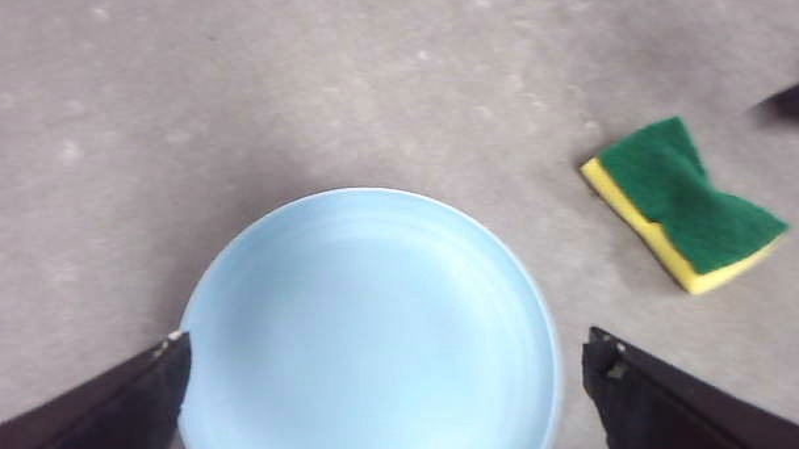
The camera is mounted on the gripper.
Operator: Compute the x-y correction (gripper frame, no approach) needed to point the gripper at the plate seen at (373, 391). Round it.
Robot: 1 cm left / 13 cm down
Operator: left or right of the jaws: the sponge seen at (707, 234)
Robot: right
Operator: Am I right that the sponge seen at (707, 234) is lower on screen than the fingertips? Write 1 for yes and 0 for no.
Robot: 0
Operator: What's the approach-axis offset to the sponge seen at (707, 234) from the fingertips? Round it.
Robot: roughly 21 cm
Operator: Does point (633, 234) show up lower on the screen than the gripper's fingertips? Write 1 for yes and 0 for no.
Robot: 0
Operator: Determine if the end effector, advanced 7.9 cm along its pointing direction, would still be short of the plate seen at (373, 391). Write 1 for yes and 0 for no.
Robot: 1
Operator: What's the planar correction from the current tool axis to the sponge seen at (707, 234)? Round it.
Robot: 19 cm right / 5 cm down
